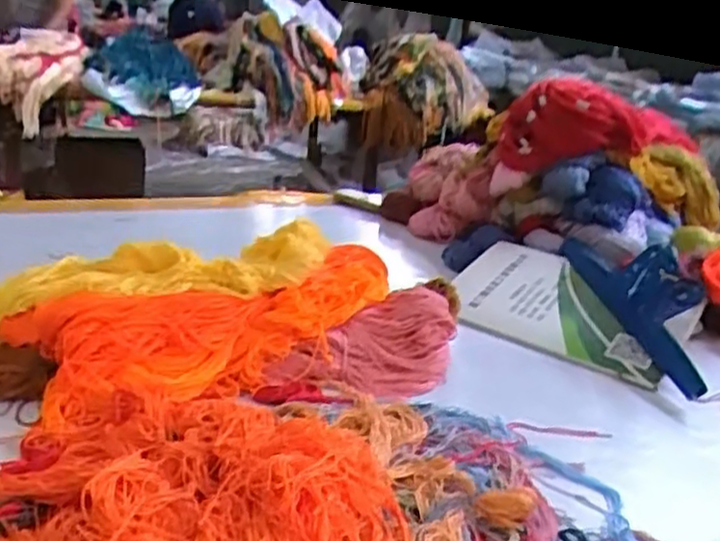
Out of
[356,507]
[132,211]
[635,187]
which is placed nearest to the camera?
[356,507]

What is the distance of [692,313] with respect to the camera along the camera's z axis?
936 millimetres

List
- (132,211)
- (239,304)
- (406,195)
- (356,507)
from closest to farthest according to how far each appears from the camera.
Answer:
(356,507) < (239,304) < (132,211) < (406,195)

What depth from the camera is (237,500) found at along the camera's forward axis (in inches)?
17.54

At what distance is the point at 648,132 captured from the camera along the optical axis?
3.955 ft

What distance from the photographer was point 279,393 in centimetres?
70.6

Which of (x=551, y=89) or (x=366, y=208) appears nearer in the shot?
(x=551, y=89)

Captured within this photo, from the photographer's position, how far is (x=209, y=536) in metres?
0.422

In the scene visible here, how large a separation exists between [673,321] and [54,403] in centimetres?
72.9

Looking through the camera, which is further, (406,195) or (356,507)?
(406,195)

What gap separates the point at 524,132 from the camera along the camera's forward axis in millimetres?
1171

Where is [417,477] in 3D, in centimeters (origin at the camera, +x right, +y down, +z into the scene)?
(4.3, 15.5, 53.8)

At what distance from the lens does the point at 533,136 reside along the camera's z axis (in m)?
1.172

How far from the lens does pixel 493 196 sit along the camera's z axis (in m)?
1.258

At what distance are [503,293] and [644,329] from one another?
19.2cm

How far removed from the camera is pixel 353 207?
4.959 ft

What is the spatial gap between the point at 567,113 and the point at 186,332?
75.1 cm

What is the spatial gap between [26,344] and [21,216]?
66.4 cm

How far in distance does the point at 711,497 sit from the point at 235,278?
0.492 meters

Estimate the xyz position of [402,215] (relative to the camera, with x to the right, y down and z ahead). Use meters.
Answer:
(0.084, -0.109, 1.428)

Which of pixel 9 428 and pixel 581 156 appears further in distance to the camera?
pixel 581 156

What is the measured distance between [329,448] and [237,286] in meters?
0.289

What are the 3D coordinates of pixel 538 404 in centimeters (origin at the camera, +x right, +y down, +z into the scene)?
(19.5, 14.7, 78.9)
